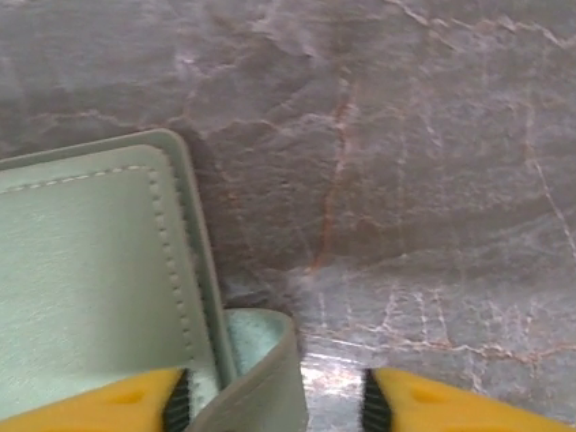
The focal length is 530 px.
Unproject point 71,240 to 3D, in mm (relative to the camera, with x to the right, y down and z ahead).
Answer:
(-46, 5, 112)

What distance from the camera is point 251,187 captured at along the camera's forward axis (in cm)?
11.3

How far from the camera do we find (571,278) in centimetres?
11.8

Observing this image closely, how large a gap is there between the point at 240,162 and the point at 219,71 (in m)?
0.019

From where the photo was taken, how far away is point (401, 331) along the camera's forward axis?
0.122 metres

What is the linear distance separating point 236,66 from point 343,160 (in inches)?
1.16

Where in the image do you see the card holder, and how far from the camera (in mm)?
(10, 290), 113 mm

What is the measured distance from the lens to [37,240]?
112mm

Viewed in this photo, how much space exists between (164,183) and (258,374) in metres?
0.042

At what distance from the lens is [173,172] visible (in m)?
0.110

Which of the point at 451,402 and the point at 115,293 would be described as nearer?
the point at 451,402

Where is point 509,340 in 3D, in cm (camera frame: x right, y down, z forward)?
(5.0, 2.8, 12.2)

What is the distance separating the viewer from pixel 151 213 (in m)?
0.111

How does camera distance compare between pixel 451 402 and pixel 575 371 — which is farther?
pixel 575 371

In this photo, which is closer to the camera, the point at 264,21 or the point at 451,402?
the point at 451,402

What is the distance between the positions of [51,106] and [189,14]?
35 mm

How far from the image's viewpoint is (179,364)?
4.51 inches

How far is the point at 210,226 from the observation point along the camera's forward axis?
0.116 m
